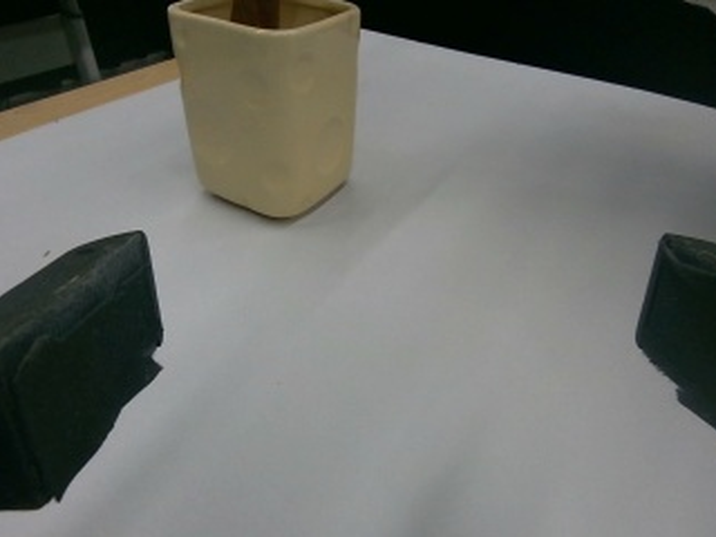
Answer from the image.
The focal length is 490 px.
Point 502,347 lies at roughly 9.1 in from the camera.
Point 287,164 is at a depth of 10.5 in.
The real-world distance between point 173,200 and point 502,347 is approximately 8.6 in.
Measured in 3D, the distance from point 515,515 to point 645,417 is 3.1 in.
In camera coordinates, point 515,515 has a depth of 6.8 in.
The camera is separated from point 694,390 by 3.0 in.
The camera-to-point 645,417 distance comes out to 8.1 in.
